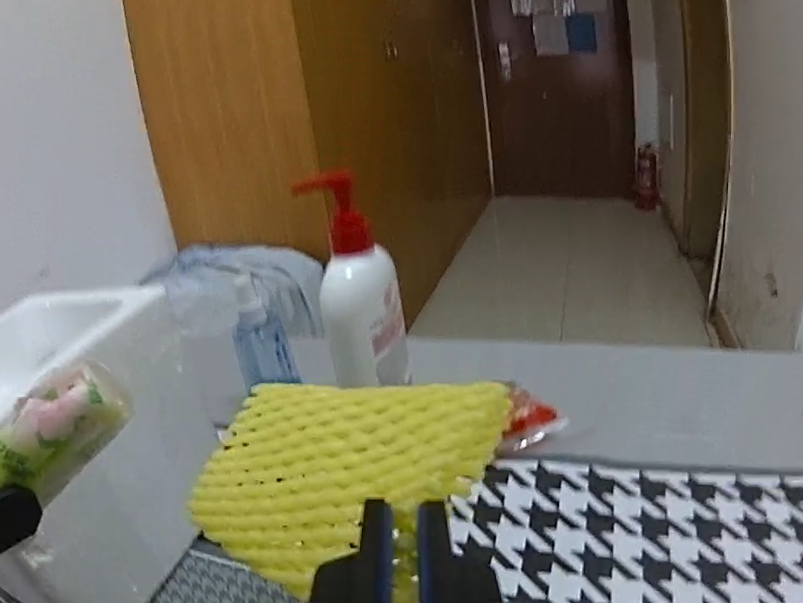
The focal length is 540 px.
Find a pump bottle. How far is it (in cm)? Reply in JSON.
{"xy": [362, 307], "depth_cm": 33.8}
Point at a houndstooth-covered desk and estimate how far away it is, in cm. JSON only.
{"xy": [664, 534], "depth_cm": 28.9}
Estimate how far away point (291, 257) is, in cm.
146.2
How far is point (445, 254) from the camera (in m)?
2.577
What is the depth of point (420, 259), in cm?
225.4
